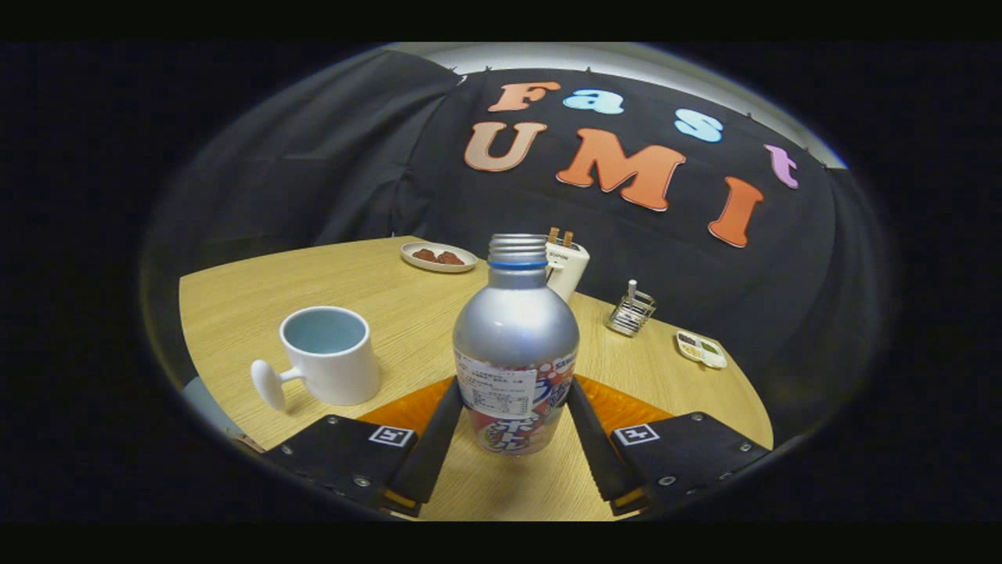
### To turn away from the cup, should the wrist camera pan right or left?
right

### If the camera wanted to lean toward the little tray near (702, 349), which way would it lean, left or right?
right

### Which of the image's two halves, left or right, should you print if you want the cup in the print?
left

